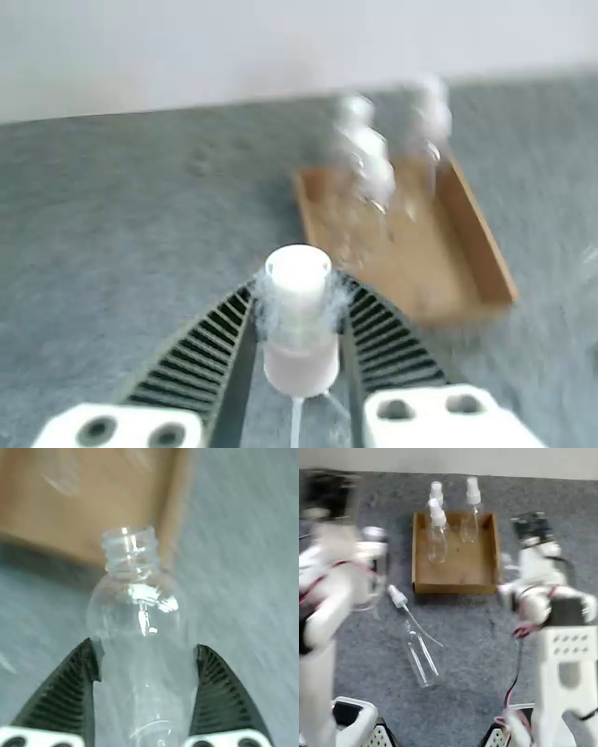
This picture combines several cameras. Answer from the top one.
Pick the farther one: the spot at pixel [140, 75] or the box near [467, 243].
The spot at pixel [140, 75].
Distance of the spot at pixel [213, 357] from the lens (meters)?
Looks like 0.098 m.
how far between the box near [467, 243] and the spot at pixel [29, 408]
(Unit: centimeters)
Around 38.3 cm, point to point.
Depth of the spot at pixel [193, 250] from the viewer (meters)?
Roughly 0.390 m from the viewpoint.
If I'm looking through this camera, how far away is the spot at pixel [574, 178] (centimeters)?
Close to 43.3 cm.
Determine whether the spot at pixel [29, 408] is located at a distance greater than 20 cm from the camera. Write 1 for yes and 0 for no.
1
